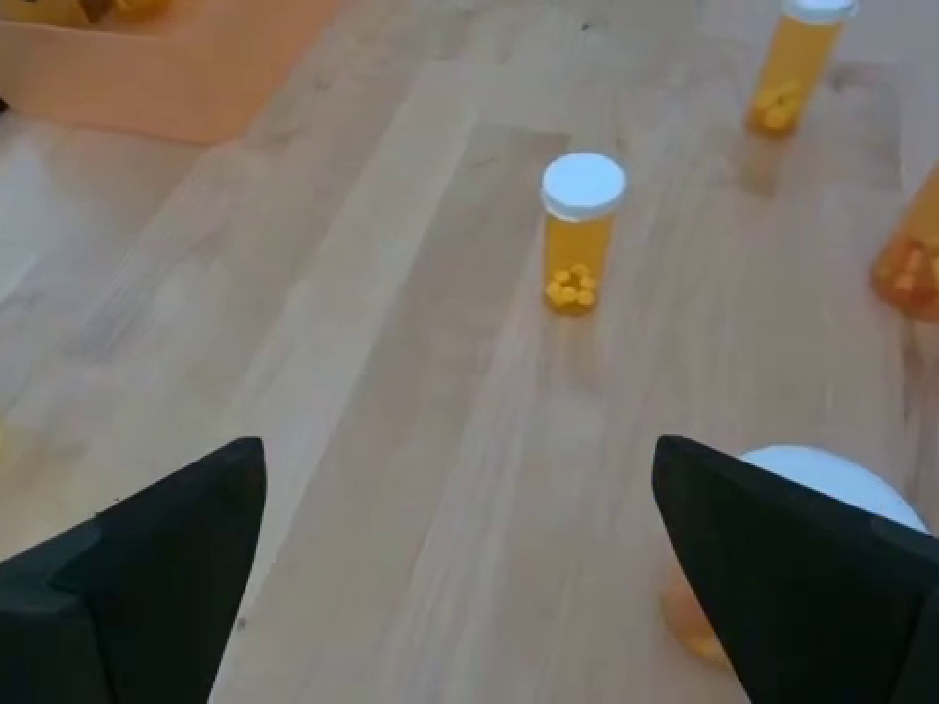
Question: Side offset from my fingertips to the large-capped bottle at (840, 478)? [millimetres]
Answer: It's 87 mm to the right.

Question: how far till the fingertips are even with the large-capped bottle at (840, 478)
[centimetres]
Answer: Still 2.6 cm.

